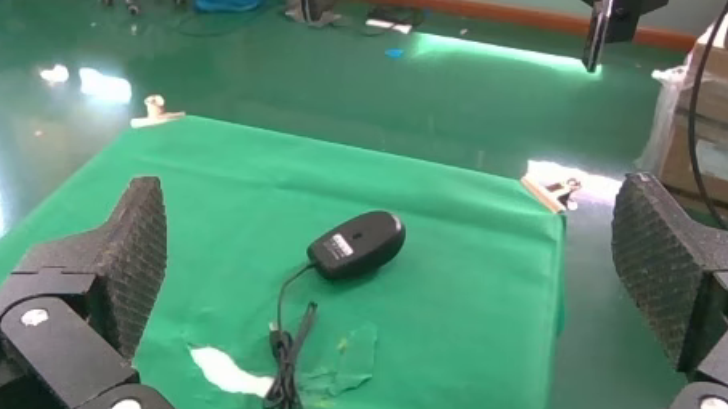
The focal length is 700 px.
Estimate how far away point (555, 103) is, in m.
2.64
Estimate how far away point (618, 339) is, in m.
1.55
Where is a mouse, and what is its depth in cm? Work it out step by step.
Pixel: (358, 242)
Endpoints: (345, 221), (370, 271)
Size in pixels = sqrt((370 - 345)^2 + (271 - 221)^2) = 56 px
Physical size: about 6.2 cm
Depth = focal length * physical size / size in pixels = 700 * 6.2 / 56 = 77.5 cm
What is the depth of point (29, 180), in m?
2.23
